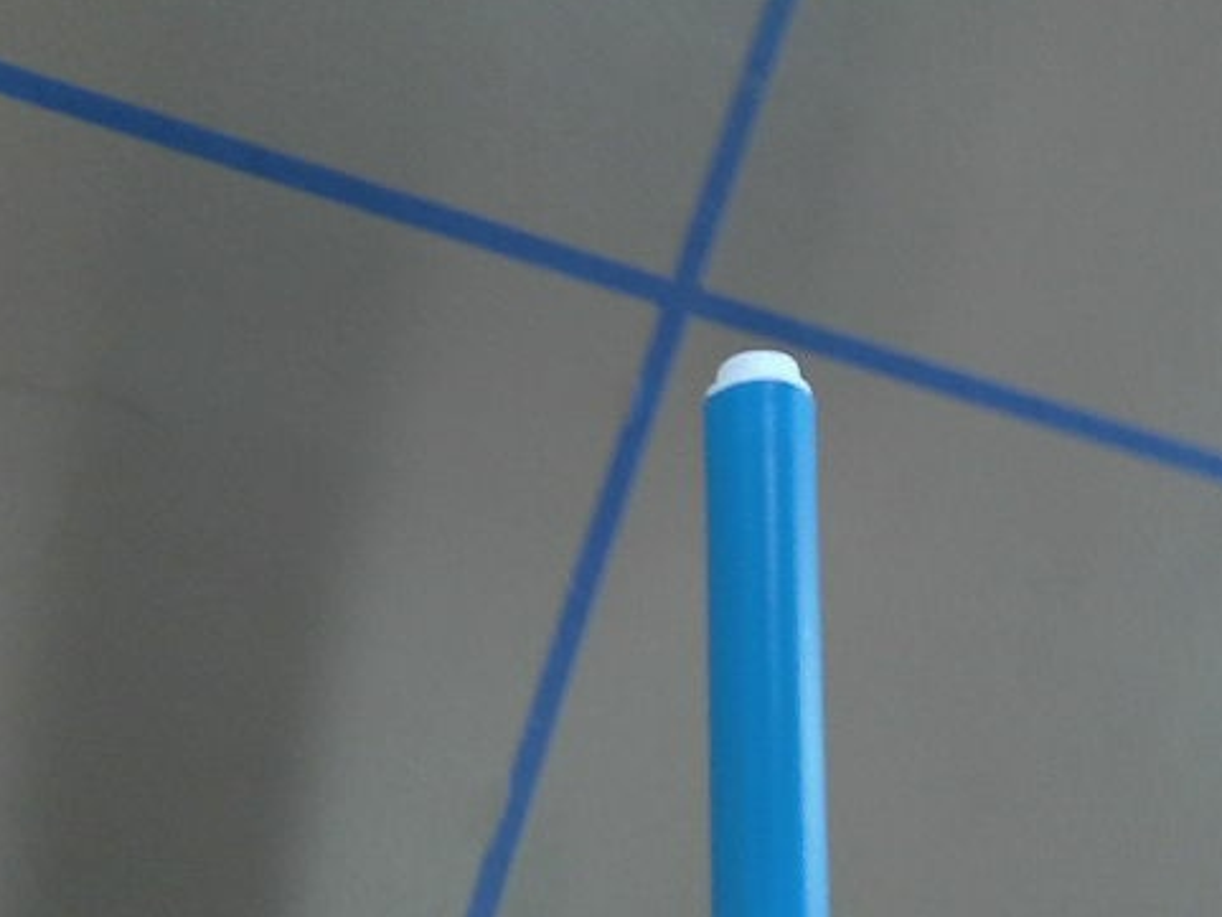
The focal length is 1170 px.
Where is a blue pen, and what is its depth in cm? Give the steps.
Pixel: (765, 745)
Edges: (709, 780), (824, 776)
Span in the image = sqrt((824 - 709)**2 + (780 - 776)**2) = 115 px
True span ~ 1.4 cm
Depth = focal length * true span / span in the image = 1170 * 1.4 / 115 = 14.2 cm
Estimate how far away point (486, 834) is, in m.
0.41
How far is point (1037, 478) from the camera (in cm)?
42.6
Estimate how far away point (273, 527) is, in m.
0.40
